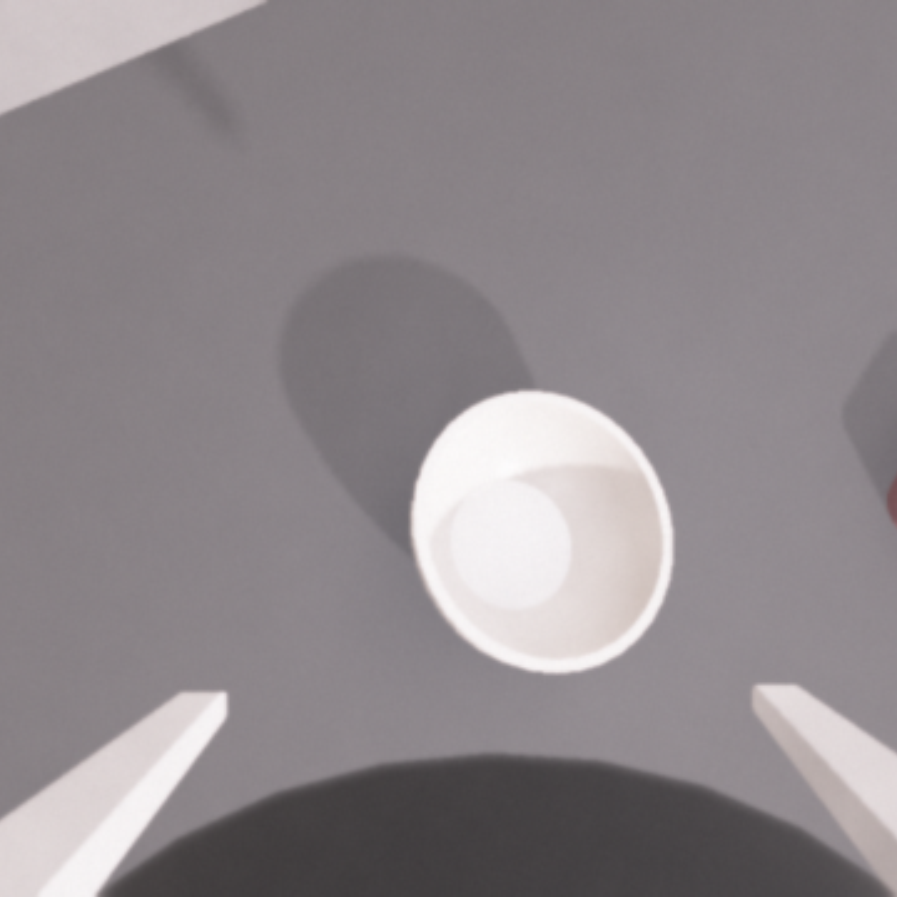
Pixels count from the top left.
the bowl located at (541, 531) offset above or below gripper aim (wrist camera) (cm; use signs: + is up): 1.0
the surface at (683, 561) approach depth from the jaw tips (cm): 12.1
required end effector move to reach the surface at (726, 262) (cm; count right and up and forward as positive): [10.3, 11.0, 18.6]
